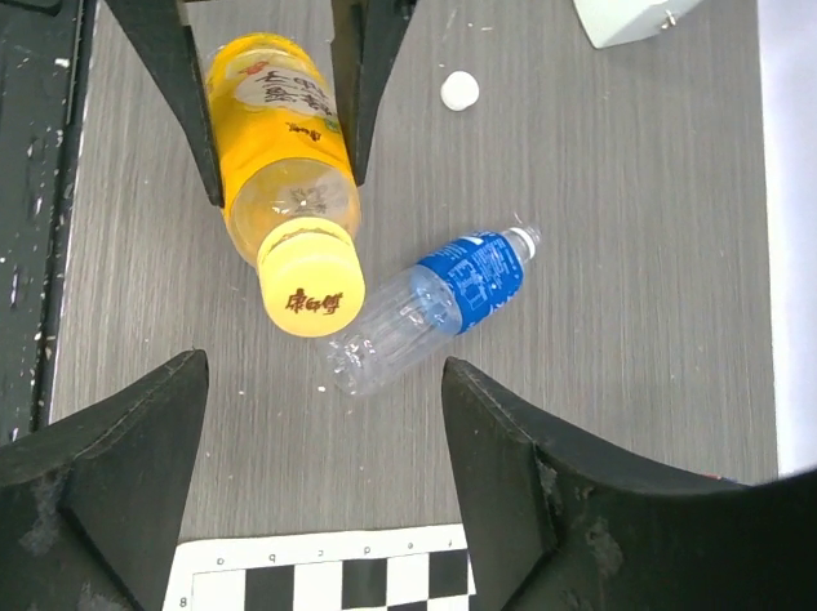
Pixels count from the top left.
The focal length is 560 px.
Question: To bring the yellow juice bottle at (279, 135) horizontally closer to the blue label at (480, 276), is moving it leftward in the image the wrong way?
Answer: Yes

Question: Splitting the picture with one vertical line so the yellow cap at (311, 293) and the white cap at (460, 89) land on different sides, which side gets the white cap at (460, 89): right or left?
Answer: Right

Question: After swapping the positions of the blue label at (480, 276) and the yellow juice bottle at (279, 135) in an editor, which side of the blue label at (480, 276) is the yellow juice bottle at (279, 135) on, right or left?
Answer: Right

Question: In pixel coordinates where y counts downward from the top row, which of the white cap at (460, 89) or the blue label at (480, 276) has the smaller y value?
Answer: The white cap

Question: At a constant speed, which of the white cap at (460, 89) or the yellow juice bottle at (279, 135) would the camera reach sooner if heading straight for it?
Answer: The yellow juice bottle

